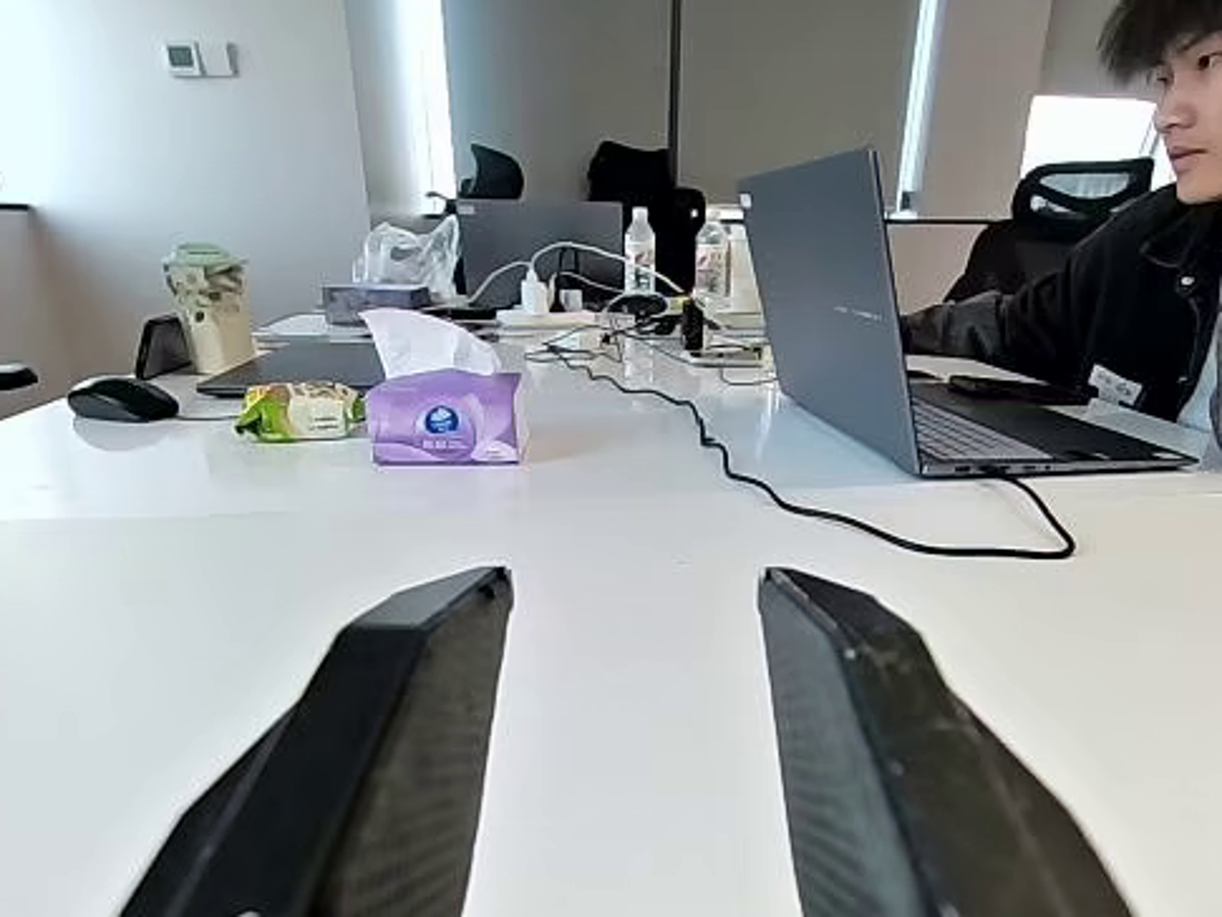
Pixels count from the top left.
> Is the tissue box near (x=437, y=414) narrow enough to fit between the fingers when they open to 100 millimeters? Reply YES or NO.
YES
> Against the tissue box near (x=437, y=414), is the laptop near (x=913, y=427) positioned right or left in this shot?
right
